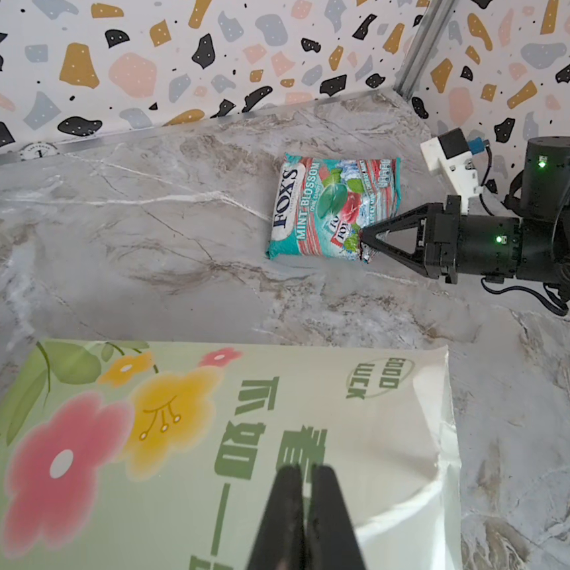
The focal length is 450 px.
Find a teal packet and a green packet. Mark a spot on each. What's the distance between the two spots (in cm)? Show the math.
Teal packet: at (335, 197), depth ≈ 53.1 cm
Green packet: at (102, 512), depth ≈ 17.4 cm
Gap in the image plane ≈ 18.5 cm
Depth gap = 53.1 − 17.4 = 35.7 cm
Total distance = √(gap in the image plane² + depth gap²) = √(18.5² + 35.7²) = 40.2 cm
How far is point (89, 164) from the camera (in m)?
0.516
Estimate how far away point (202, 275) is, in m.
0.472
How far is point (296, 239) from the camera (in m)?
0.511
